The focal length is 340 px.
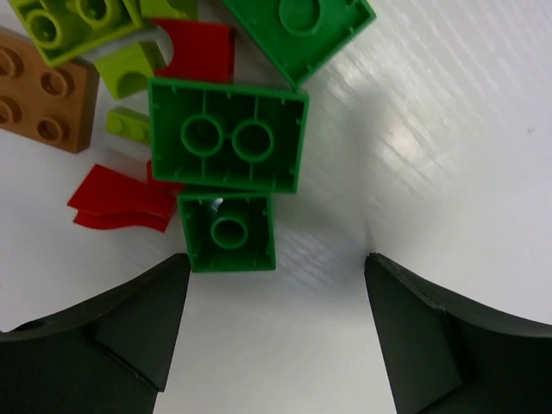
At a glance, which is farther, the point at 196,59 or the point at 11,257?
the point at 11,257

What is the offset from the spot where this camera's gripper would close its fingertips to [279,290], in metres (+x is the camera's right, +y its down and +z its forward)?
(0.001, 0.015, 0.010)

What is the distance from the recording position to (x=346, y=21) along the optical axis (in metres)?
0.102

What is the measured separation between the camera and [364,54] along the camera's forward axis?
11.4 cm

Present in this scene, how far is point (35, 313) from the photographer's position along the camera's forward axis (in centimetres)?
16.6

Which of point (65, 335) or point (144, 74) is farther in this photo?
point (144, 74)

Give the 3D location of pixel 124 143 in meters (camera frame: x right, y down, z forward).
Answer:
(-0.060, -0.026, 0.128)

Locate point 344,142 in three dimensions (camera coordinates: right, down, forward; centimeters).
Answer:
(2.3, -2.6, 12.7)

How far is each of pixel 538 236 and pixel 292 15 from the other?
0.135 m

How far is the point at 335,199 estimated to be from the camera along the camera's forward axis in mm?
138

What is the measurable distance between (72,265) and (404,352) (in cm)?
14.4

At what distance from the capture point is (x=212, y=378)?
18.6 centimetres

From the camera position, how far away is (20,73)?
0.108 m

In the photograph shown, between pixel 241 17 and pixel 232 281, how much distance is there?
0.107m

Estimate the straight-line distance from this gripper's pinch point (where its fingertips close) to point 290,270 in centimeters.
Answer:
0.9

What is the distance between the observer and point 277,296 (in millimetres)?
160

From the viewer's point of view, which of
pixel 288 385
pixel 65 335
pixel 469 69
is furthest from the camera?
pixel 288 385

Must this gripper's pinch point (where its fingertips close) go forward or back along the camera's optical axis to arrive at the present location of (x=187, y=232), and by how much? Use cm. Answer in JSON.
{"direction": "back", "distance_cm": 2.9}

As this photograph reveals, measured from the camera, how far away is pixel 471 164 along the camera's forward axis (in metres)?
0.131

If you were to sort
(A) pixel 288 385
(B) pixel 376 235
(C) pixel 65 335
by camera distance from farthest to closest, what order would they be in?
(A) pixel 288 385 → (B) pixel 376 235 → (C) pixel 65 335

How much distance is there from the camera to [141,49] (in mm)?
101

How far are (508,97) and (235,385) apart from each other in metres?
0.187

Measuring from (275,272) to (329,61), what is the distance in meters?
0.090

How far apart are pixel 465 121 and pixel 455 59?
0.022 meters

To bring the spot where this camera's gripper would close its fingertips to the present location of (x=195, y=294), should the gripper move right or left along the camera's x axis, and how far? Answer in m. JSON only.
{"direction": "left", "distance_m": 0.038}

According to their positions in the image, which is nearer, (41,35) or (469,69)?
(41,35)

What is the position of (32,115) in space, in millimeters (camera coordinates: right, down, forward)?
(-85, -33, 115)
